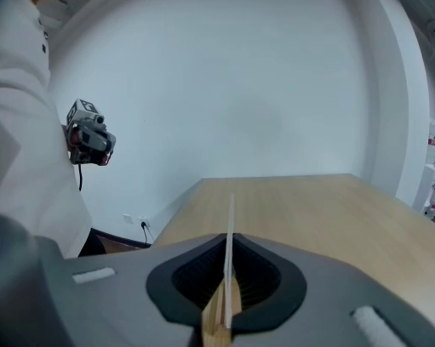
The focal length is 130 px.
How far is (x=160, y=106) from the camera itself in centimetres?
67.2

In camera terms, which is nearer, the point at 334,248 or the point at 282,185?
the point at 334,248

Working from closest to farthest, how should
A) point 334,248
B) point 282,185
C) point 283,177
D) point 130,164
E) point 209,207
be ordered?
point 334,248 → point 209,207 → point 282,185 → point 283,177 → point 130,164

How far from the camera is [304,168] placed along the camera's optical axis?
0.655 metres

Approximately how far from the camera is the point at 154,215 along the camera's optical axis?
914 millimetres

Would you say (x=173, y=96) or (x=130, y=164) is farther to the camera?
(x=130, y=164)

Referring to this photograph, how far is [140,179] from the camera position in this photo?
83.8 centimetres

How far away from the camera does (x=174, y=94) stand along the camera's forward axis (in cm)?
64.2

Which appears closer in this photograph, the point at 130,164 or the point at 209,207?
the point at 209,207

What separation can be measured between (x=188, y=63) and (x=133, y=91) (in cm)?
39.3

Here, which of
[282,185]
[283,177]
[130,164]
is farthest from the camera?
[130,164]

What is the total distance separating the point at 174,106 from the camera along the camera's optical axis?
661 mm

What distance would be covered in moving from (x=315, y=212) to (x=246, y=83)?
67.0cm

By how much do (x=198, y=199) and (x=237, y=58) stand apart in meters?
0.743

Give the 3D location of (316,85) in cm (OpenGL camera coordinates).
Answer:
(54.0, 49.5, -50.4)

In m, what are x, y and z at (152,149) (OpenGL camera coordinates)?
(-0.408, 0.149, -0.756)

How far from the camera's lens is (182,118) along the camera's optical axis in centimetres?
67.4

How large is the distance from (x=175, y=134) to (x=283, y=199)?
2.123ft

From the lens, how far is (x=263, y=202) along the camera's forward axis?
0.476m

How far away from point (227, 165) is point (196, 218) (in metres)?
0.373

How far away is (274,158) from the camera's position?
2.187 feet

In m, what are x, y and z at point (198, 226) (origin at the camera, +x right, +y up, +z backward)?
(-0.060, -0.165, -0.384)

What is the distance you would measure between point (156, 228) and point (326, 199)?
44.47 inches
